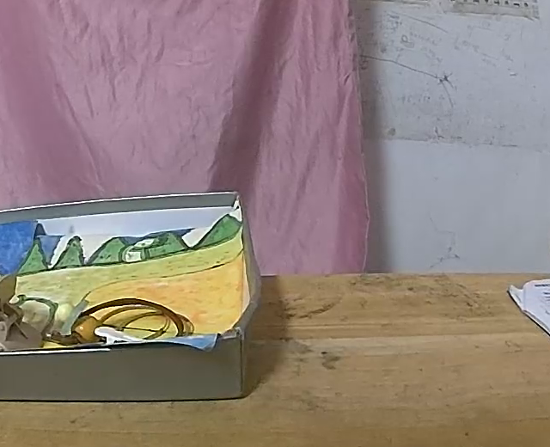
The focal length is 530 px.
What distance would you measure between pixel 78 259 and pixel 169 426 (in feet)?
0.74

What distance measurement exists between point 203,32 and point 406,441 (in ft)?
2.38

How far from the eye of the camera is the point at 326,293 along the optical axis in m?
0.36

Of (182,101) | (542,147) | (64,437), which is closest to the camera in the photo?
(64,437)

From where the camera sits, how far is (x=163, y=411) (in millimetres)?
239

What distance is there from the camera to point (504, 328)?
31.5 centimetres

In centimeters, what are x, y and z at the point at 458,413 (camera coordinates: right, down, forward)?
(9.4, 8.8, 23.9)

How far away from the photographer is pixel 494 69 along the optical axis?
2.988ft

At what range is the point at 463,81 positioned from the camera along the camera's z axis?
3.017ft

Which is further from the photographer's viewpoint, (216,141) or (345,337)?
(216,141)

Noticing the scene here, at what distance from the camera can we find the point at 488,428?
22.7 centimetres

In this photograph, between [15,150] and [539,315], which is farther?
[15,150]

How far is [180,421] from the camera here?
0.761ft

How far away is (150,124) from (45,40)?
0.769ft

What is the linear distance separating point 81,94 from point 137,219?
0.47m

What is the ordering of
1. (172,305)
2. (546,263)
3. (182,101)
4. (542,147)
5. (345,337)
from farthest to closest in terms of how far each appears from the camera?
1. (546,263)
2. (542,147)
3. (182,101)
4. (172,305)
5. (345,337)

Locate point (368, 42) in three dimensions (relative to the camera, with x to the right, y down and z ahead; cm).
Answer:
(17.5, -32.3, 89.6)

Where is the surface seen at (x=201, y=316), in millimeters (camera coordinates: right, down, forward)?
(-45, 57, 318)

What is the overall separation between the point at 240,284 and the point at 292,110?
56.0 centimetres

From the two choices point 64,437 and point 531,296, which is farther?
point 531,296

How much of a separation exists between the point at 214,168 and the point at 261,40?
225 mm

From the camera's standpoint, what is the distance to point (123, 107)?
0.84 m

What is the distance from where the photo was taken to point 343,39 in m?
0.80
